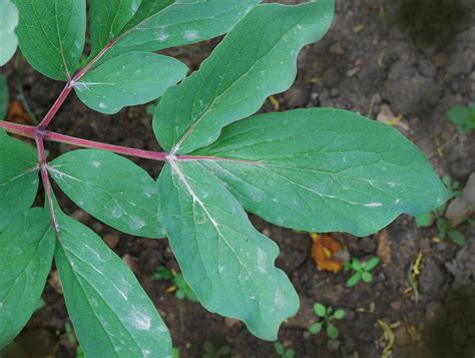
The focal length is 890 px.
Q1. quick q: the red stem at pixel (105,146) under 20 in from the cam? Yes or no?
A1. yes

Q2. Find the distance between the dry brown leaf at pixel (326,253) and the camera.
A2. about 17.1 in

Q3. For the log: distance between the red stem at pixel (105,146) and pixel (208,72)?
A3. about 1.9 in

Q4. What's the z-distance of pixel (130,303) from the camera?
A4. about 12.6 in

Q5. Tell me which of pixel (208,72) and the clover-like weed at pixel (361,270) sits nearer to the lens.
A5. pixel (208,72)

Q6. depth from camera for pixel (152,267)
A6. about 17.3 in

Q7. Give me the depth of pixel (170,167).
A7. about 12.6 in

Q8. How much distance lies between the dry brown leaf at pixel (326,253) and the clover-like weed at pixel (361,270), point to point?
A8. about 0.8 in

